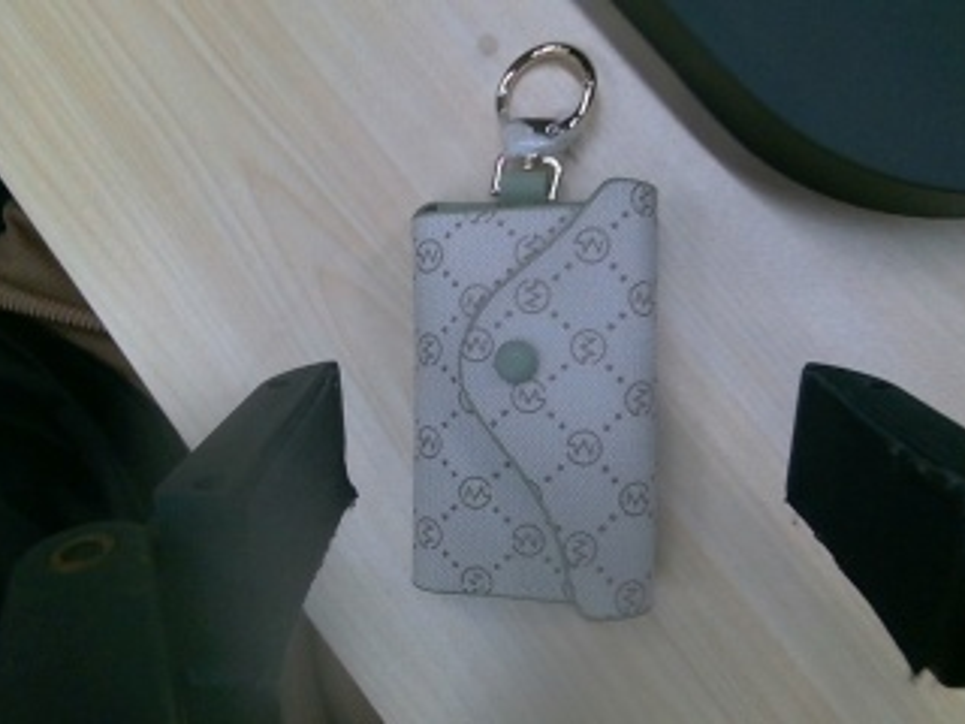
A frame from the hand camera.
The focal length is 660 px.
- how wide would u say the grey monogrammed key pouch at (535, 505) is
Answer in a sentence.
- That'd be about 6.1 centimeters.
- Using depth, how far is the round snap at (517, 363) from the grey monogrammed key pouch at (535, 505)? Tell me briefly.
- Around 3.7 centimeters.
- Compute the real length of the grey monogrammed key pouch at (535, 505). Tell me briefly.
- Best guess, 10.0 centimeters.
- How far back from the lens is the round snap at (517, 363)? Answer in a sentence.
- That's 15.8 centimeters.
